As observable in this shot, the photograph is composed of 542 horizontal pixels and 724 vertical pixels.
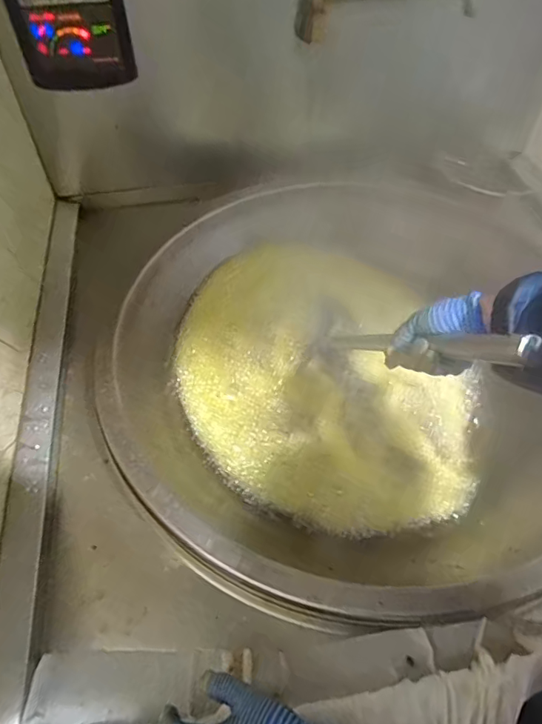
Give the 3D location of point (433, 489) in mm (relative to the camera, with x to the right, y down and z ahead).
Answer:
(242, 190, 724)

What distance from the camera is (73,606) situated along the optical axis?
21.34 inches

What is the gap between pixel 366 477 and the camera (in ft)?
2.411

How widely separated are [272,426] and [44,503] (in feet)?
1.152

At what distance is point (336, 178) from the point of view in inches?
37.76

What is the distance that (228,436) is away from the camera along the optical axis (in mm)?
764

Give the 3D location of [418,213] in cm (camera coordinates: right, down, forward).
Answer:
(28.3, -28.4, 93.7)

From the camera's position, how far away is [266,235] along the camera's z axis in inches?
36.61

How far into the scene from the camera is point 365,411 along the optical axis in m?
0.816

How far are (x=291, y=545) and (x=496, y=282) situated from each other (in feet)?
1.994

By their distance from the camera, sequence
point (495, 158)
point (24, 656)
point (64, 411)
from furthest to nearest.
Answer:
point (495, 158)
point (64, 411)
point (24, 656)

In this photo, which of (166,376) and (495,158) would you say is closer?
(166,376)

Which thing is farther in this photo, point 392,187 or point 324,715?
point 392,187

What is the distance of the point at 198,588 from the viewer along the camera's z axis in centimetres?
55.3

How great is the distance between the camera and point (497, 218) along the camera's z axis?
2.939 ft

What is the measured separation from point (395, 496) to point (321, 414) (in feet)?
0.564

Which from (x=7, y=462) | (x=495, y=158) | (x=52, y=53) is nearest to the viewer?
(x=7, y=462)

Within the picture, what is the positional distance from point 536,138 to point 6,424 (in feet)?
4.224

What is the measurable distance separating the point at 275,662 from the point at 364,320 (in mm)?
596

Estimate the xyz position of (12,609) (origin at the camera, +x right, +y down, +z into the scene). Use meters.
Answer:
(-0.277, 0.264, 0.513)

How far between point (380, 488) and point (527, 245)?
51.6 cm

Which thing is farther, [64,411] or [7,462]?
[64,411]

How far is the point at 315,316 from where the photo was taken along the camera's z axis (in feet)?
2.971
